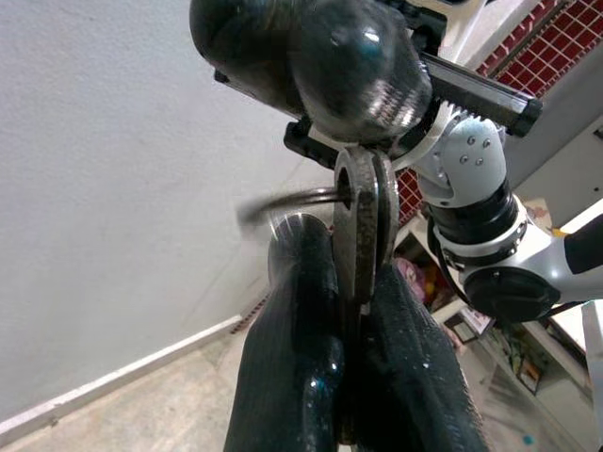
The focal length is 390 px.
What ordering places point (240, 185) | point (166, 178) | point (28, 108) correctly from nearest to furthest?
point (28, 108) < point (166, 178) < point (240, 185)

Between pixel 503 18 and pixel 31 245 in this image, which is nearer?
pixel 31 245

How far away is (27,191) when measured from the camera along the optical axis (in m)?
0.323

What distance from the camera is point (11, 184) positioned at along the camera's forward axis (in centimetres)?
30.8

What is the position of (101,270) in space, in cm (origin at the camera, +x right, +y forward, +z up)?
(-26.4, 49.3, -5.7)

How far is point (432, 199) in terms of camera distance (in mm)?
256

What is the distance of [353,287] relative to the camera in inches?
2.52

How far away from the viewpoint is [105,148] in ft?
1.130

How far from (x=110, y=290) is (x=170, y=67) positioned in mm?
359

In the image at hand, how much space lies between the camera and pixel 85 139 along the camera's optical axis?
0.323 metres

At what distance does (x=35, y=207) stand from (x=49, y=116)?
0.099 metres

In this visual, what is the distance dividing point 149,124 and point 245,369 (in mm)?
348

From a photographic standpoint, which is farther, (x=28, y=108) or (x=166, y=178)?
(x=166, y=178)

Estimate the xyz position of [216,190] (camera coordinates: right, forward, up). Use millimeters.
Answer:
(-123, 530, 49)

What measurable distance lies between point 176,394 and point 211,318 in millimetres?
207

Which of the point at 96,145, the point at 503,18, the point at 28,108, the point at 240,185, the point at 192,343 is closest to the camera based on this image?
the point at 28,108

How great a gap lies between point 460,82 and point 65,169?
0.337 m

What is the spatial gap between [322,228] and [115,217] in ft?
1.334

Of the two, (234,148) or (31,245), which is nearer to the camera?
(31,245)

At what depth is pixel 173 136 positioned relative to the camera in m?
0.393

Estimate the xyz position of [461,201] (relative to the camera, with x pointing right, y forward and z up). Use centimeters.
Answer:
(10.0, 24.6, 1.6)

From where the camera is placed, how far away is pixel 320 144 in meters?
0.145

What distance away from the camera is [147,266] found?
567mm
